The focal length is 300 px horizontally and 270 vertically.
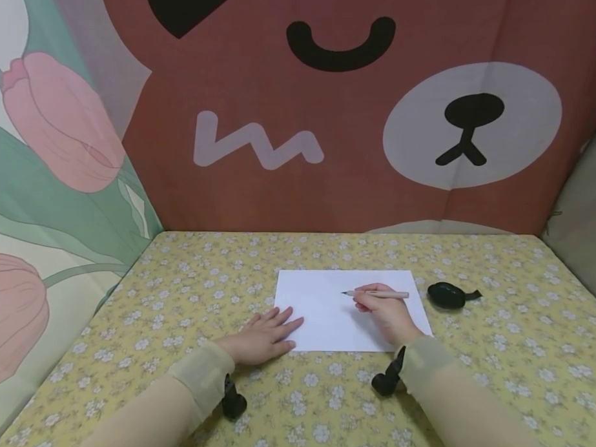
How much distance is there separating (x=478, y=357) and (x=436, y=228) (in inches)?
14.58

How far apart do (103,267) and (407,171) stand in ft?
2.308

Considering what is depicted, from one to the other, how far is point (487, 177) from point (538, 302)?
11.91 inches

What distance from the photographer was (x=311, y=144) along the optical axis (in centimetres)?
65.7

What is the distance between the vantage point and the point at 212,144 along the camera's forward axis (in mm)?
677

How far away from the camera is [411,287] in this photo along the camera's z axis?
63.3 cm

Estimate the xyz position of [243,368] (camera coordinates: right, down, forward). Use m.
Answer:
(-0.091, 0.269, 0.509)

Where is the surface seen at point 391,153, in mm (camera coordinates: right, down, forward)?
(202, -170, 657)

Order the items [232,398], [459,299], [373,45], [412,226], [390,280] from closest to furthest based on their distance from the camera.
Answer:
[232,398], [373,45], [459,299], [390,280], [412,226]

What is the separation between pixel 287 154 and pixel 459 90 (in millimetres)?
360

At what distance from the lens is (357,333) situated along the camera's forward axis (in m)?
0.552

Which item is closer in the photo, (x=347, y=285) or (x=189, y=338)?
(x=189, y=338)

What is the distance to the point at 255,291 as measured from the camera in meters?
0.657

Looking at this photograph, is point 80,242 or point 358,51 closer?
point 358,51

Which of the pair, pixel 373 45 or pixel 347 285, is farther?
pixel 347 285

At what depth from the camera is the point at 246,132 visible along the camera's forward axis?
0.667 m

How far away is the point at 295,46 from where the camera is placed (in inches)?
21.17

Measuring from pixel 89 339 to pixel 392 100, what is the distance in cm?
76.9

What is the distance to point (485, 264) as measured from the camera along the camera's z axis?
687 millimetres

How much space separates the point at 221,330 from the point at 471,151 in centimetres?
64.7

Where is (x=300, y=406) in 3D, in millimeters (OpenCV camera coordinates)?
(5, 307, 458)

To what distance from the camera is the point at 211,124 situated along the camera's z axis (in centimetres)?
65.8

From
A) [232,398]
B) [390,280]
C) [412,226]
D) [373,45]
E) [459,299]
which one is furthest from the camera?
[412,226]
